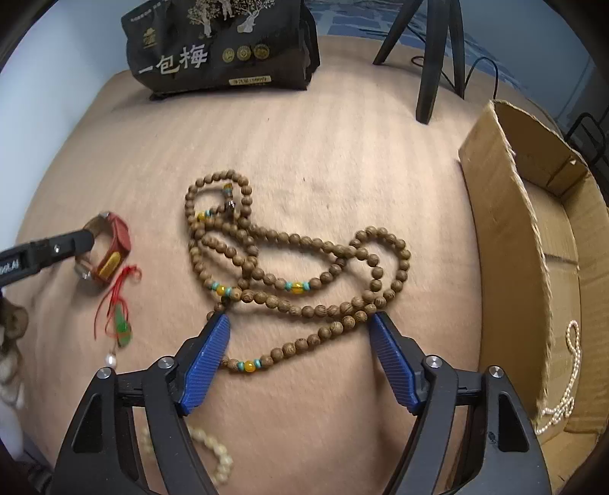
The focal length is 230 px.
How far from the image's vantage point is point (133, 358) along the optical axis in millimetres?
114

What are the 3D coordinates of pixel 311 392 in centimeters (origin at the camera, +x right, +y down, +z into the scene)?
(0.6, 7.1, 10.4)

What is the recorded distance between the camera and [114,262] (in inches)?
5.12

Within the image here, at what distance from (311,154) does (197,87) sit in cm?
18.2

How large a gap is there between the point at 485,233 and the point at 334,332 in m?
0.109

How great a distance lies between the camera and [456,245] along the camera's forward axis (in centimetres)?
12.5

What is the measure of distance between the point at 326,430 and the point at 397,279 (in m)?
0.090

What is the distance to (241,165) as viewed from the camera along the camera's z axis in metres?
0.159

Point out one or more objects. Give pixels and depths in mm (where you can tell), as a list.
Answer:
- tripod leg (430,64)
- pale bead bracelet (216,453)
- green pendant (121,324): 121 mm
- pearl strand (565,403)
- long wooden bead necklace (289,262)
- black snack bag (225,41)

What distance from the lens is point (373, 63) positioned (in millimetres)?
219

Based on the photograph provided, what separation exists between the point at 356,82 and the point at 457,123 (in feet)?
0.381

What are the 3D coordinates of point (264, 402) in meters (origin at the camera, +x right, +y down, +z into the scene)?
(-0.018, 0.078, 0.103)

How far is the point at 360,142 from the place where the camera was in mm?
160

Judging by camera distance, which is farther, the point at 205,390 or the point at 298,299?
the point at 298,299

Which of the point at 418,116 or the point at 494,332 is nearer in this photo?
the point at 494,332

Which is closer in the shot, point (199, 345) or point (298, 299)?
point (199, 345)

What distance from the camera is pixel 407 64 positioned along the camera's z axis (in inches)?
8.63

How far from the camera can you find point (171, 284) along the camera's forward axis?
0.427ft
